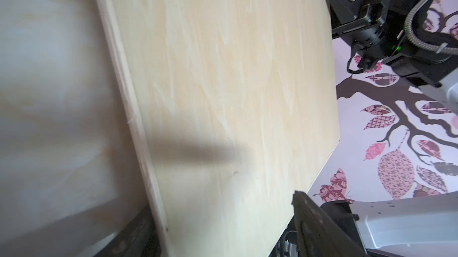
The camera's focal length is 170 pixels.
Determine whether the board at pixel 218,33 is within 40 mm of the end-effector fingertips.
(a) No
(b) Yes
a

